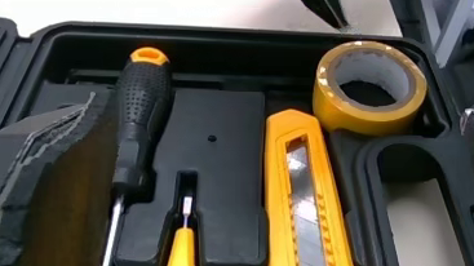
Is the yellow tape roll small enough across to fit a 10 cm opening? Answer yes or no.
Yes
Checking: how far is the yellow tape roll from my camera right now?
Looks like 22.9 cm.
